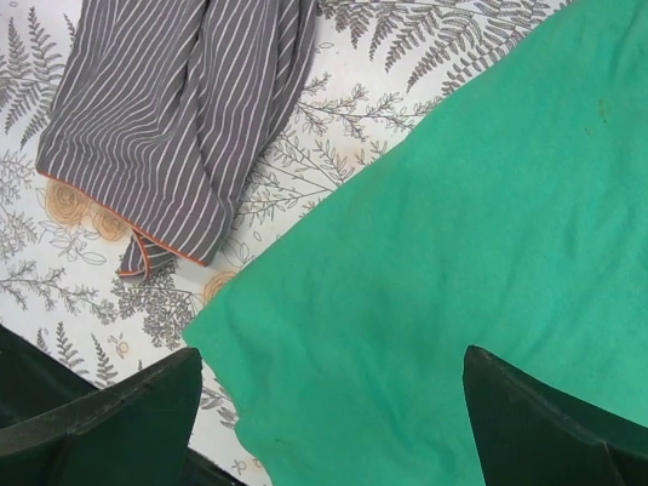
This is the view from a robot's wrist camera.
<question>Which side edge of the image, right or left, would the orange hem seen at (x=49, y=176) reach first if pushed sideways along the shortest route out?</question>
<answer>left</answer>
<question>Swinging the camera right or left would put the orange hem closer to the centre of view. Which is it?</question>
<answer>left</answer>
